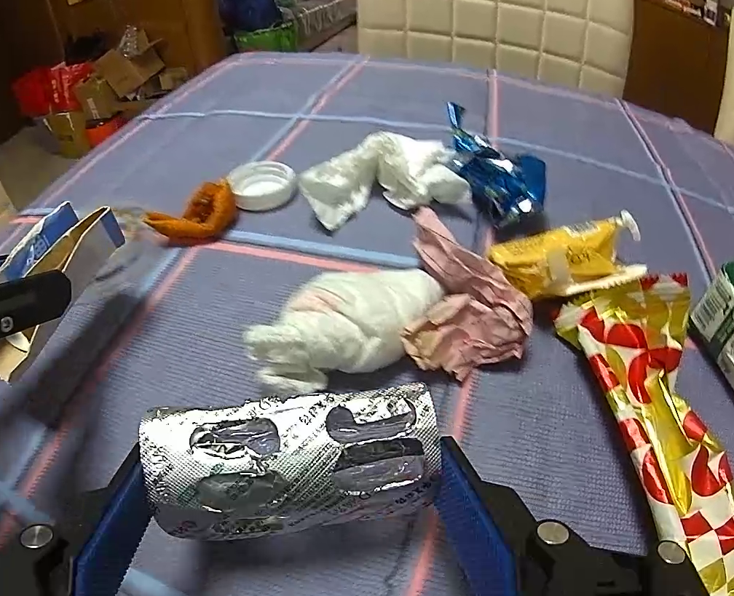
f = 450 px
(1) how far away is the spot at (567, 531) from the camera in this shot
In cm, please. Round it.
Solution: around 7 cm
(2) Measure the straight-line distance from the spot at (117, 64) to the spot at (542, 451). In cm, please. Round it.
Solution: around 233 cm
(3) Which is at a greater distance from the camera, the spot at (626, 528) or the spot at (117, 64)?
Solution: the spot at (117, 64)
